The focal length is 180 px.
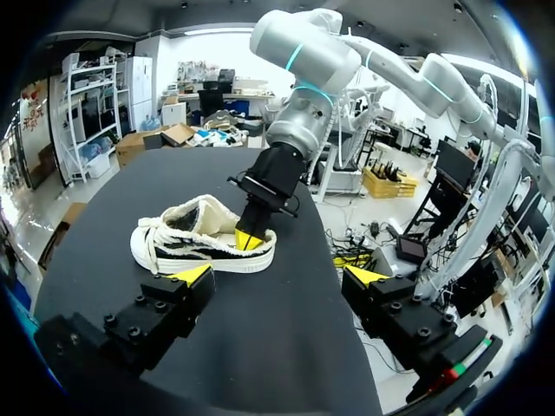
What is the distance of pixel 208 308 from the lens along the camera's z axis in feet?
0.724

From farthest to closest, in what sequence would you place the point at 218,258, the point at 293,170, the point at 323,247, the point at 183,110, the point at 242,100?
the point at 242,100 > the point at 183,110 > the point at 323,247 > the point at 293,170 > the point at 218,258

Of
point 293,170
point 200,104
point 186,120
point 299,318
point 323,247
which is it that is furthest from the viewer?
point 186,120

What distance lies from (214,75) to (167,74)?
4.367ft

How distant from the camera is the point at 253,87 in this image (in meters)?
3.907

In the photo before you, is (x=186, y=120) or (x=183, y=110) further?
(x=186, y=120)

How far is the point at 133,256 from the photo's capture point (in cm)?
23.8

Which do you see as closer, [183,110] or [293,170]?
[293,170]

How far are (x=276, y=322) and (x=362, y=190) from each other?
2.081 m

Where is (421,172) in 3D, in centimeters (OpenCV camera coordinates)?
(343.6, -75.8, 343.0)

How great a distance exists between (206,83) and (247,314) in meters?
3.578

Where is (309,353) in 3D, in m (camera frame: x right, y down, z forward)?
(0.040, 0.203, 0.184)

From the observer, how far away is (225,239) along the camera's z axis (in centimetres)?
31.4

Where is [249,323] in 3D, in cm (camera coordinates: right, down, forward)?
(-4.2, 16.8, 21.3)

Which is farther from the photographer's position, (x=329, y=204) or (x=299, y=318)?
(x=329, y=204)

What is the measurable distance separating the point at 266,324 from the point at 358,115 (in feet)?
6.627

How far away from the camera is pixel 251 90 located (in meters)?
3.954

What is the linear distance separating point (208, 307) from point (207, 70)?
5152 millimetres

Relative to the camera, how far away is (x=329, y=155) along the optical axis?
152.7 centimetres

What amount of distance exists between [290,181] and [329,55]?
222mm

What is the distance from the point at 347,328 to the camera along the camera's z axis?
215 millimetres

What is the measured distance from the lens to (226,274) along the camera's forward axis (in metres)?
0.273

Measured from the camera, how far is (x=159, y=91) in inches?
124.54
